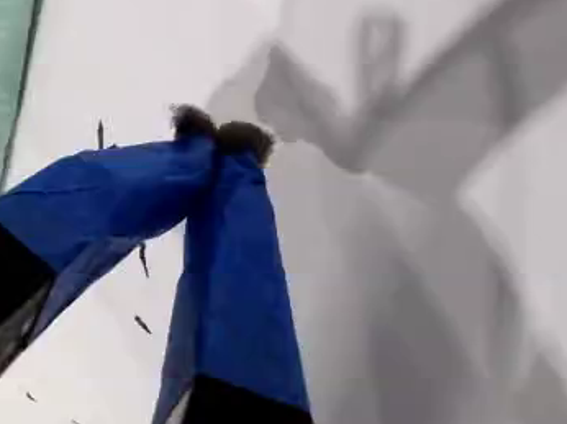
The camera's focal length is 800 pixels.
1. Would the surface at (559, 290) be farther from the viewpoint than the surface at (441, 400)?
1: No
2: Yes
1
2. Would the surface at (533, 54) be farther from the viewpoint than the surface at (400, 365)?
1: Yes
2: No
2
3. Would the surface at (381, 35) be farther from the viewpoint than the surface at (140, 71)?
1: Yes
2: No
2
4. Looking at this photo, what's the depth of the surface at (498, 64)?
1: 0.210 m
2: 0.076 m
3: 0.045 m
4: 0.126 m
4
